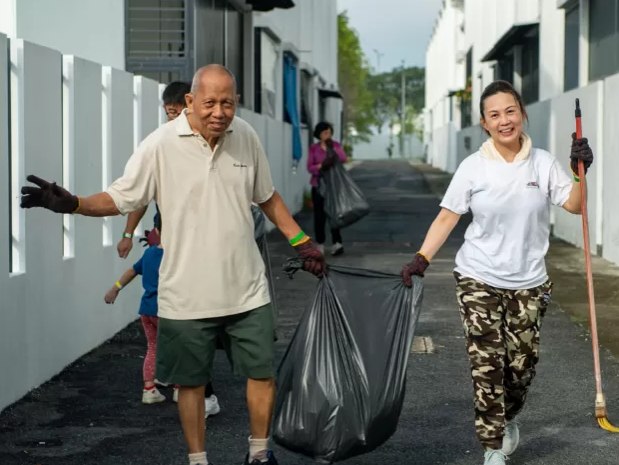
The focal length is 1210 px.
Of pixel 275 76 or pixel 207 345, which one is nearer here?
pixel 207 345

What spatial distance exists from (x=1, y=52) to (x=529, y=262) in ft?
11.1

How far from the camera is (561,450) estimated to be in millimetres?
6123

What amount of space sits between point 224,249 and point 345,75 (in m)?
62.8

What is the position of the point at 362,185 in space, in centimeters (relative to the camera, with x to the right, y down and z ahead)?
(178, -156, 4024)

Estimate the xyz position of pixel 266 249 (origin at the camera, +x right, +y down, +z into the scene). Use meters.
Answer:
(-0.24, 0.09, 6.79)

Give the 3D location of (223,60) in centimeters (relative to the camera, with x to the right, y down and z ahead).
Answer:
(-137, -272, 1927)

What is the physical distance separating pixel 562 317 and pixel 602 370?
2673mm

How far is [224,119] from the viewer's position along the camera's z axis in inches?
203

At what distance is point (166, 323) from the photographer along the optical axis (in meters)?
5.32

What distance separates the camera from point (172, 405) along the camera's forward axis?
7.33 m

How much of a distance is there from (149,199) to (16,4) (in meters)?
11.2

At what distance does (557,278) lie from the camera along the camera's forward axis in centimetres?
1407

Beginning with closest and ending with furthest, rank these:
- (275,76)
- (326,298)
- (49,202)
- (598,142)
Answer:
(49,202)
(326,298)
(598,142)
(275,76)

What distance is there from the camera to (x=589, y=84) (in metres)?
17.4

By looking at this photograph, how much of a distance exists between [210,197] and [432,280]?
8774 millimetres

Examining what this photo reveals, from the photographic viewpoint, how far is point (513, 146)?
5.72 m

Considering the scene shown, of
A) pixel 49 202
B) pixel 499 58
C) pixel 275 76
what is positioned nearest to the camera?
pixel 49 202

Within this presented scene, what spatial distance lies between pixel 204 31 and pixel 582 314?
8283 mm

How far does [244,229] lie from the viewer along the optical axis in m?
5.30

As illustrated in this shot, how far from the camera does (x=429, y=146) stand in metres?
75.3

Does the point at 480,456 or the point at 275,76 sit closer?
the point at 480,456

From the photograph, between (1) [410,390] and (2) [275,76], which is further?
(2) [275,76]
